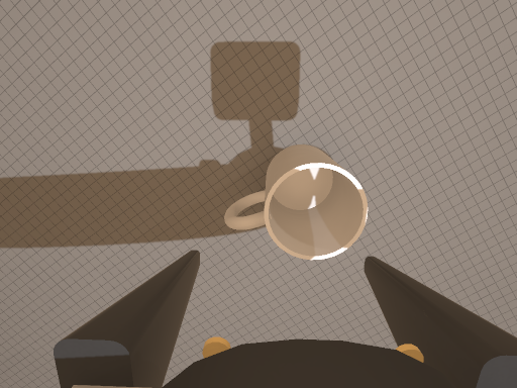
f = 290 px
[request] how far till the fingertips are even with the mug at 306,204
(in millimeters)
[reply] 166 mm
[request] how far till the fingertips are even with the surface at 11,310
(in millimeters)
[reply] 177 mm
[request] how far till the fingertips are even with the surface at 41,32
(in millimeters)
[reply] 175 mm
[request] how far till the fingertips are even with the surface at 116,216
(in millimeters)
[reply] 174 mm
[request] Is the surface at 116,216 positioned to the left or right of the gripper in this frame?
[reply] Left
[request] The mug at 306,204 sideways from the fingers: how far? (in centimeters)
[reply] Right: 3.5 cm
